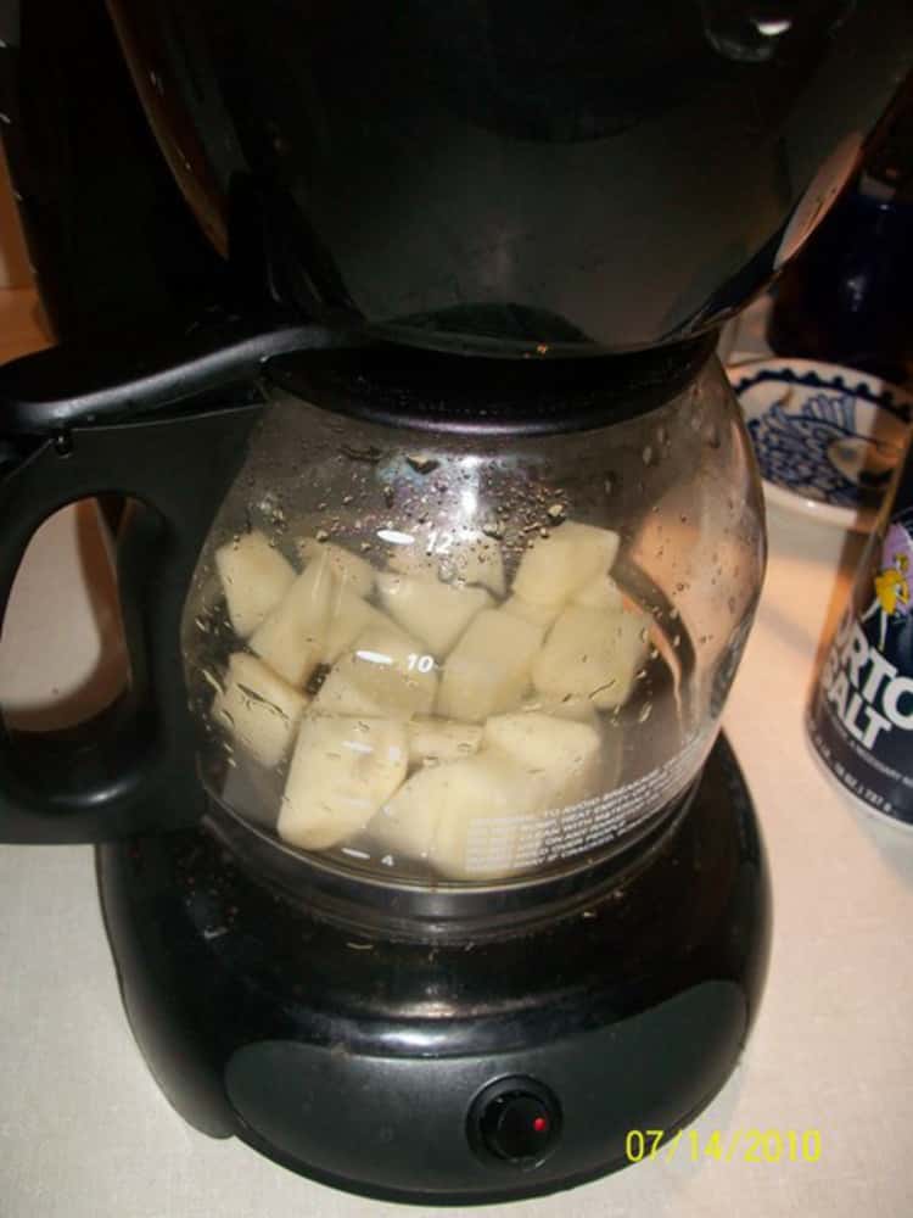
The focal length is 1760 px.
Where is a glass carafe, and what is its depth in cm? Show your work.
Pixel: (469, 630)
Opposite edges: (201, 732), (761, 518)
Apparent size = √((761 - 201)² + (732 - 518)²) = 599 px
Physical size ≈ 14.8 cm
Depth = focal length · physical size / apparent size = 1760 · 14.8 / 599 = 43.5 cm
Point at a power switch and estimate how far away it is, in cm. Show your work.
Pixel: (514, 1122)
Opposite edges: (469, 1134), (560, 1110)
Apparent size = √((560 - 469)² + (1134 - 1110)²) = 94 px
Physical size ≈ 2.3 cm
Depth = focal length · physical size / apparent size = 1760 · 2.3 / 94 = 43.1 cm
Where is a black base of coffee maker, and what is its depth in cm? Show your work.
Pixel: (444, 1011)
Opposite edges: (133, 1026), (756, 996)
Apparent size = √((756 - 133)² + (1026 - 996)²) = 624 px
Physical size ≈ 15.3 cm
Depth = focal length · physical size / apparent size = 1760 · 15.3 / 624 = 43.2 cm
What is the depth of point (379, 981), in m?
0.428
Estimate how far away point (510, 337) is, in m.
0.344
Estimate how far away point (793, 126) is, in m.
0.322
